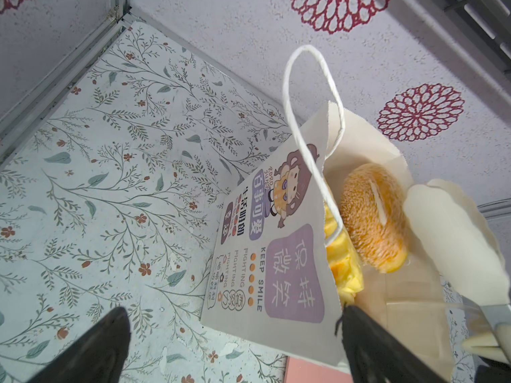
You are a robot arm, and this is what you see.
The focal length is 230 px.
Question: How big is the gap between the gripper tips and the small yellow bun at x=372, y=215? (in cm) A rough figure will do. Leave out the unit.
Answer: 18

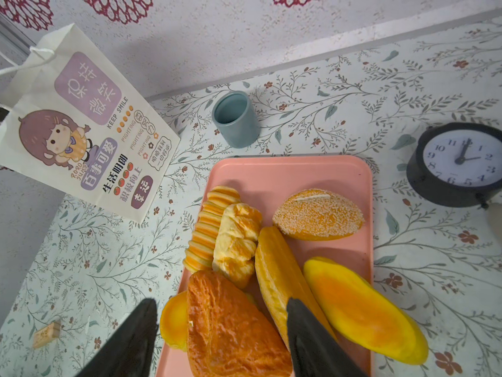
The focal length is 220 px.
Question: How big is the gap between the gripper tips and the brown pastry at x=237, y=352? (in cm) A rough figure will do. Leave out the unit.
Answer: 17

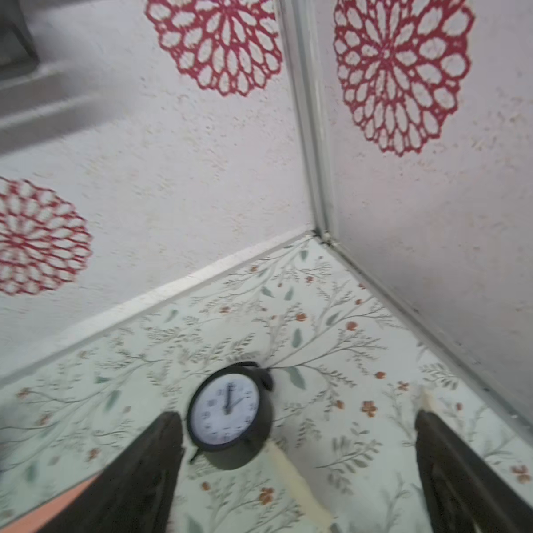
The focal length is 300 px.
Question: How big is the gap between the gripper tips and the small black clock? (in cm) A rough figure will do. Leave out the unit.
Answer: 26

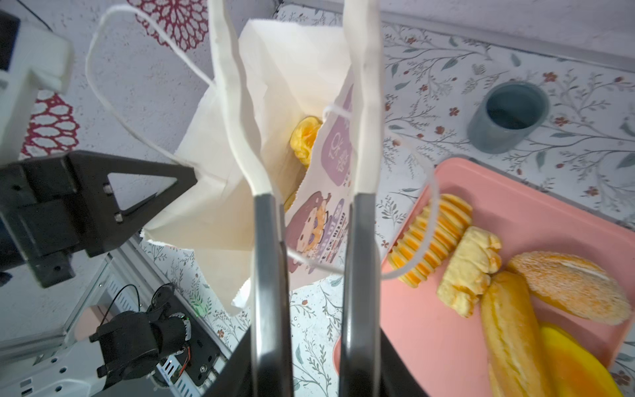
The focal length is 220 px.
Question: How big is the gap between the gripper tips and the pink tray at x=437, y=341? (in cm) A rough figure will do. Leave out the unit.
Answer: 33

